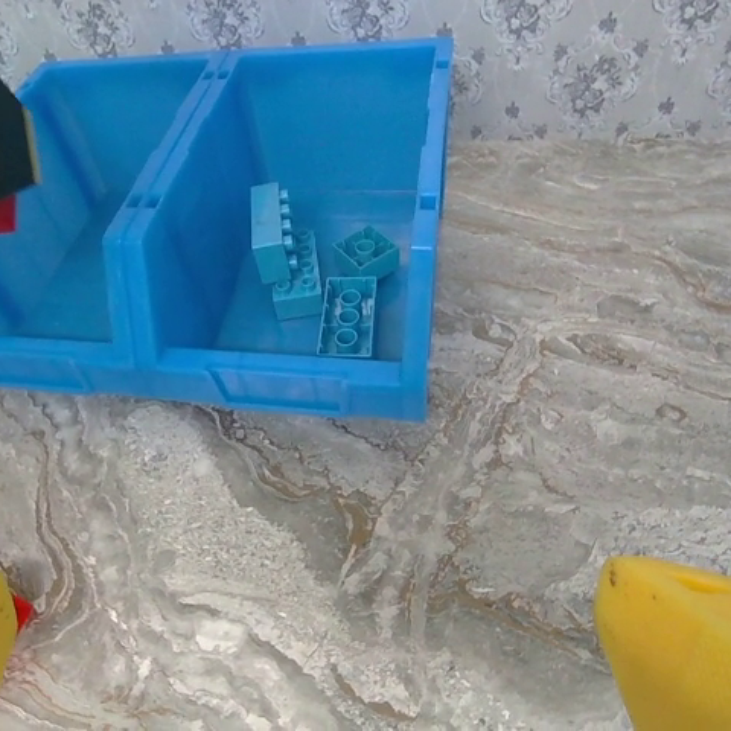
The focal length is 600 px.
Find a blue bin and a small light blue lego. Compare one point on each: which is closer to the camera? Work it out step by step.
Blue bin: at (124, 288), depth ≈ 30.3 cm
Small light blue lego: at (347, 326), depth ≈ 35.5 cm
Compare the depths: 30.3 < 35.5
Closer: blue bin
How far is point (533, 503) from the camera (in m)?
0.297
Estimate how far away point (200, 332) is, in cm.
36.3
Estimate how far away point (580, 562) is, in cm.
27.6
